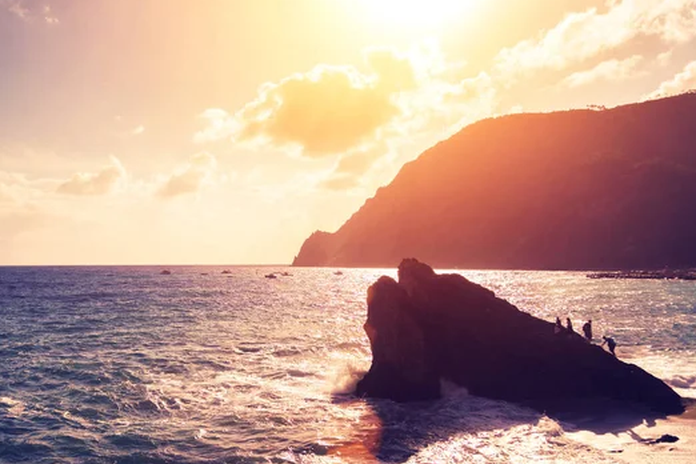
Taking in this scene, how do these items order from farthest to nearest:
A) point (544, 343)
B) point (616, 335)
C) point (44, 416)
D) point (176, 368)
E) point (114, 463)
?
1. point (616, 335)
2. point (176, 368)
3. point (544, 343)
4. point (44, 416)
5. point (114, 463)

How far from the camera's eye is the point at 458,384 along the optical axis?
92.2ft

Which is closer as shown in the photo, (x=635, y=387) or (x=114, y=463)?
(x=114, y=463)

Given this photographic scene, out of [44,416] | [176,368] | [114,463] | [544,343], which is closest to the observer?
[114,463]

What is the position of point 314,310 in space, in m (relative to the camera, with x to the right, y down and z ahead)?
(-5.18, 12.03, 75.45)

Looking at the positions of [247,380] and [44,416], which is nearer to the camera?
[44,416]

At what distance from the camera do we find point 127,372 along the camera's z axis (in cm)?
3190

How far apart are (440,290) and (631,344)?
22741 millimetres

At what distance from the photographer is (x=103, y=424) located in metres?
22.5

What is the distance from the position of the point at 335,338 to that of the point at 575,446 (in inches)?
1202

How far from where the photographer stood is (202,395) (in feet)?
90.0

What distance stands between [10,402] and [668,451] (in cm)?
3085

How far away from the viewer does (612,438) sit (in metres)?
20.5

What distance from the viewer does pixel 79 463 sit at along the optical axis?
1815 centimetres

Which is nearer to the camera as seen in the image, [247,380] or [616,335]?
[247,380]

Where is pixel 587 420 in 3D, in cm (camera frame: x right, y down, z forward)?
(1133, 896, 2300)

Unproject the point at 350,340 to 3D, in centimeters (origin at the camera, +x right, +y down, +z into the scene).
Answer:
(20, 1036, 4662)

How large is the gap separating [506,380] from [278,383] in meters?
13.7

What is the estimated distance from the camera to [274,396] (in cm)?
2756

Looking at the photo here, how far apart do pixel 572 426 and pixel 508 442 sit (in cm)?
407

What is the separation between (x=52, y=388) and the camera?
28.5 meters

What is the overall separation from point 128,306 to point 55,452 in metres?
61.7

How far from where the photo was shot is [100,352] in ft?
127
